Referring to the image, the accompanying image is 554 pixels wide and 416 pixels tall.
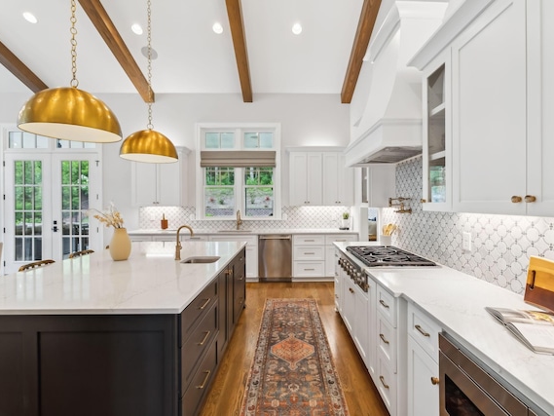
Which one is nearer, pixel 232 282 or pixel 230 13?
pixel 232 282

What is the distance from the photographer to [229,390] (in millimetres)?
2184

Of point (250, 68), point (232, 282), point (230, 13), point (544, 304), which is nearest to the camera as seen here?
point (544, 304)

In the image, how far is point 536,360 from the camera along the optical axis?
0.86 m

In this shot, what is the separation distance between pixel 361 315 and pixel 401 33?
225 cm

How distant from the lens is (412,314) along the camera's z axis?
1487 millimetres

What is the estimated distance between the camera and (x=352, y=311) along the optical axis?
2.60 m

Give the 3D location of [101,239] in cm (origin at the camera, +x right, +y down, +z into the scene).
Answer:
(-346, 62, 579)

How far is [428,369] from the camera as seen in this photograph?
1316 mm

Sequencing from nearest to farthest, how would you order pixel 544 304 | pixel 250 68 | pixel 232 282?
pixel 544 304
pixel 232 282
pixel 250 68

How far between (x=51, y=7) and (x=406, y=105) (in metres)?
5.31

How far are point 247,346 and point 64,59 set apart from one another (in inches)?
225

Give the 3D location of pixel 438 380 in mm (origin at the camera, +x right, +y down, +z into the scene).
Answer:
(721, 767, 1226)

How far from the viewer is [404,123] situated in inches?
79.1

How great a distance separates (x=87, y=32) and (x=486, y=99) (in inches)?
221

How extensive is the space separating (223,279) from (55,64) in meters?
5.43

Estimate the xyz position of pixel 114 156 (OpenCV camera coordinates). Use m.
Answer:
(-3.19, -1.02, 5.73)

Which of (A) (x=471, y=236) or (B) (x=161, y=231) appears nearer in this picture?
(A) (x=471, y=236)

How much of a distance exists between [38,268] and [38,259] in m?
4.44

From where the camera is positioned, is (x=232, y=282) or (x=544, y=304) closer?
(x=544, y=304)

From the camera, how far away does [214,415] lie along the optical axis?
193 cm

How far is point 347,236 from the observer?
5.02m

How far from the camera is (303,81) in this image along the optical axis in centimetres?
532
